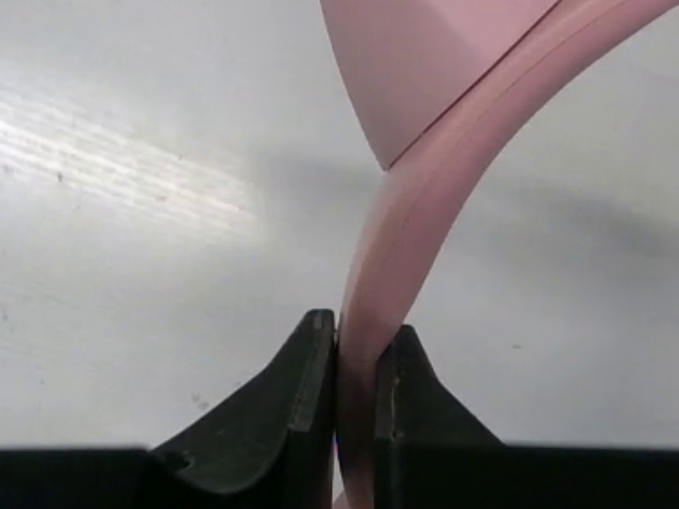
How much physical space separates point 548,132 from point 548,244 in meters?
0.065

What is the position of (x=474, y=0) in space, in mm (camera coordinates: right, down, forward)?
(20, -38, 106)

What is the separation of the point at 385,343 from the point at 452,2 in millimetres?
57

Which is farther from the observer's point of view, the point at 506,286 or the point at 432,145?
the point at 506,286

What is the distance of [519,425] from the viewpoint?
40.1cm

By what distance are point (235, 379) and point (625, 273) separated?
23.4cm

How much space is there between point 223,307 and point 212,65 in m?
0.126

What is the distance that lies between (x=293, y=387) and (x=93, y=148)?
29.3cm

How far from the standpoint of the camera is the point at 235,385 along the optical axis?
0.376 m

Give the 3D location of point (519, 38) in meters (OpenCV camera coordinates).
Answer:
(0.027, -0.032, 0.104)

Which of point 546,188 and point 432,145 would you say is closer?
point 432,145

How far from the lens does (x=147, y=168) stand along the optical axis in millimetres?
368

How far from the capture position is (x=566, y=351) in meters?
0.406

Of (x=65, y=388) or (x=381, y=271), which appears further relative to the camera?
(x=65, y=388)

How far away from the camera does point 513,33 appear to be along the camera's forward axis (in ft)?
0.340

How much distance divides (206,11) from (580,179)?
228mm

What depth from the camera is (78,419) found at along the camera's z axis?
0.364m

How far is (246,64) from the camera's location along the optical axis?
1.233 ft

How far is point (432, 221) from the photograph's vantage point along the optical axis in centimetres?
11.1

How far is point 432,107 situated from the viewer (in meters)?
0.109

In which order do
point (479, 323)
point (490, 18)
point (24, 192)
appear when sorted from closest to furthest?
point (490, 18) < point (24, 192) < point (479, 323)

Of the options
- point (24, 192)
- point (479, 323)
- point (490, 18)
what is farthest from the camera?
point (479, 323)

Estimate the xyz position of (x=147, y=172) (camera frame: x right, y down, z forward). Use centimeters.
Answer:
(-9.7, -4.2, 36.8)
